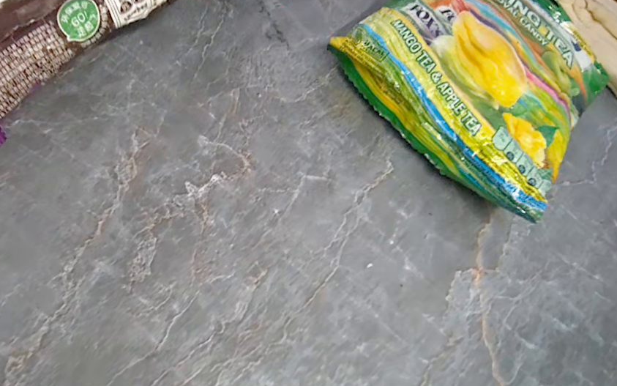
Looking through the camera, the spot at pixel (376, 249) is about 0.251 meters away.
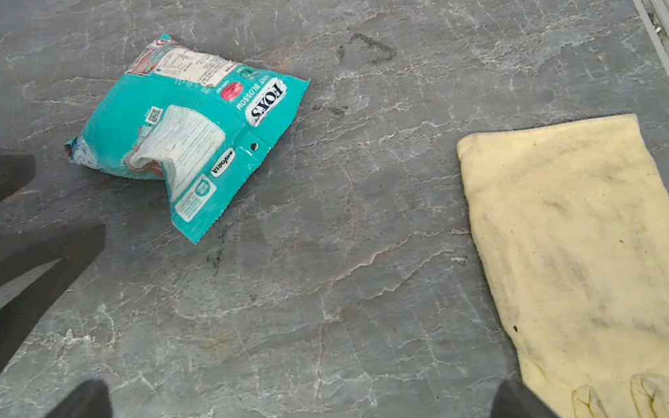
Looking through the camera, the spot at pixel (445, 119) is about 0.354 meters away.
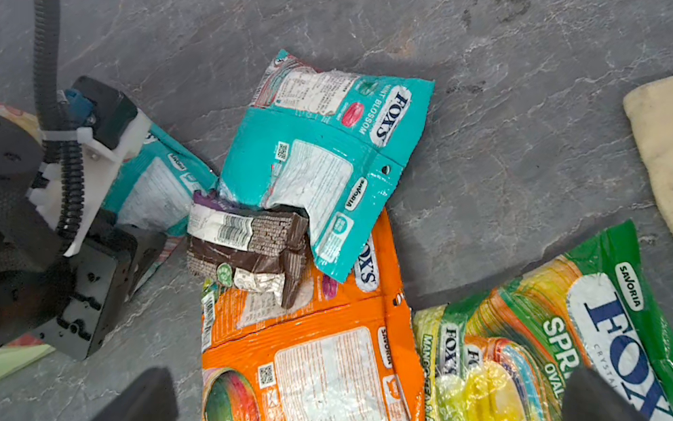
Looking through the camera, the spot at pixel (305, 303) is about 0.308 meters away.
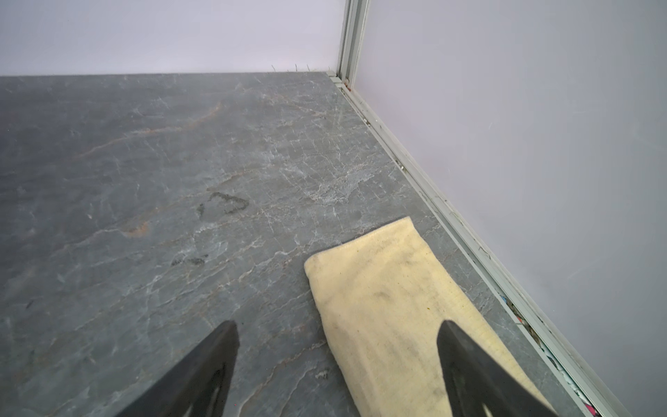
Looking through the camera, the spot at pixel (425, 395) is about 0.164 meters away.
